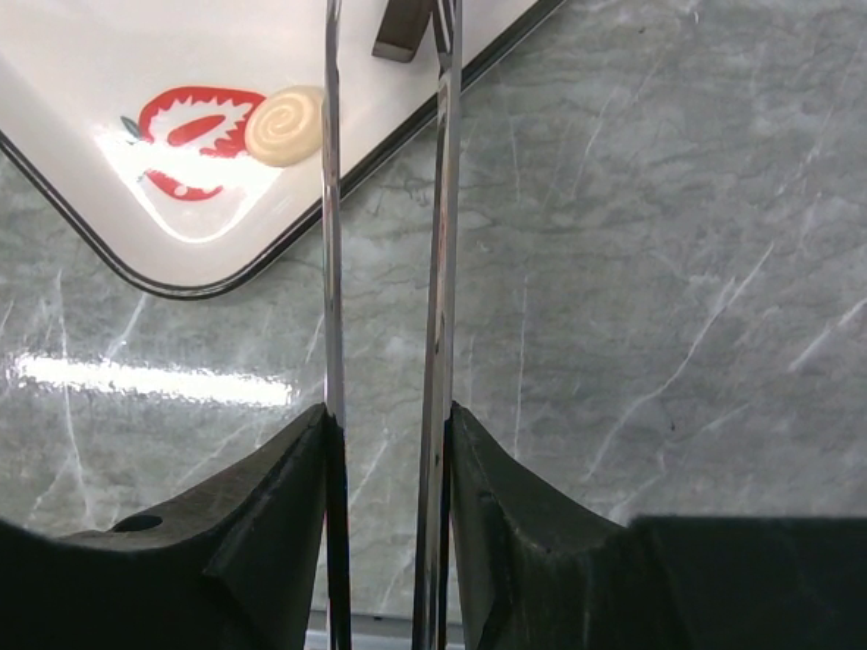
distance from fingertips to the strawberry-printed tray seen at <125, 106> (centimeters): 18.9
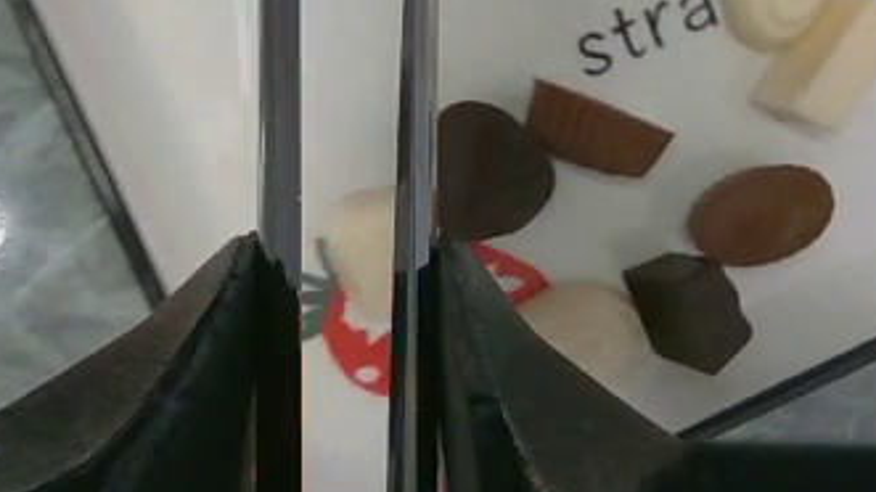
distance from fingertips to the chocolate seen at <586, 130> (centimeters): 11.5
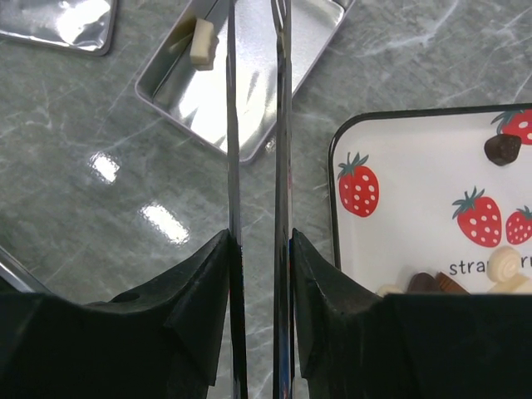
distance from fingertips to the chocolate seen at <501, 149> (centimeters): 30.1
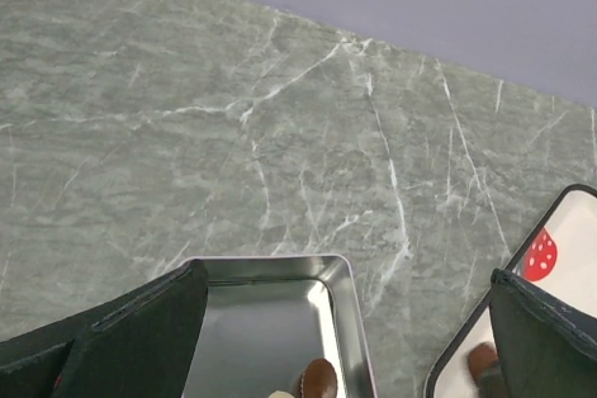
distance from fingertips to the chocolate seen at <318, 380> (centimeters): 20.2
